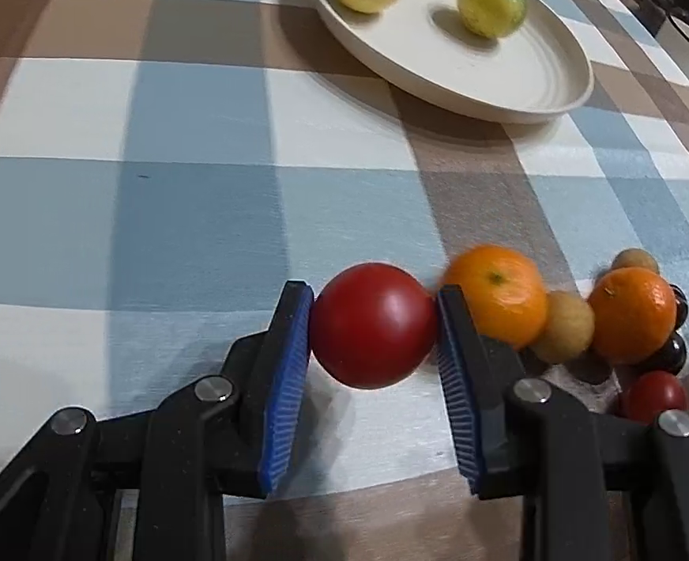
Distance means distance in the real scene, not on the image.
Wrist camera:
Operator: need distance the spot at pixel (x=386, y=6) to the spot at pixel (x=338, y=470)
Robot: Best guess: 11.5 in.
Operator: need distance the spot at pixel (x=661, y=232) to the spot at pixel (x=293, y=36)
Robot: Best guess: 11.7 in.
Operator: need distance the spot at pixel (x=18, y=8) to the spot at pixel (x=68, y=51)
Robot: Best guess: 2.8 in.
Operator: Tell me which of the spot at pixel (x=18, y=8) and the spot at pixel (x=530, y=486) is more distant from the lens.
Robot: It's the spot at pixel (x=18, y=8).
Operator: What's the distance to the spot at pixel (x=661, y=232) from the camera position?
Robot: 11.8 in from the camera.
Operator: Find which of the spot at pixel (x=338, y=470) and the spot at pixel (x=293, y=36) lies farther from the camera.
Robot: The spot at pixel (x=293, y=36) is farther.
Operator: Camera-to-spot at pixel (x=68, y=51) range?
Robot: The camera is 9.1 in from the spot at pixel (x=68, y=51).
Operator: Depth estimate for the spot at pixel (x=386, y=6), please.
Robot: It's about 11.8 in away.
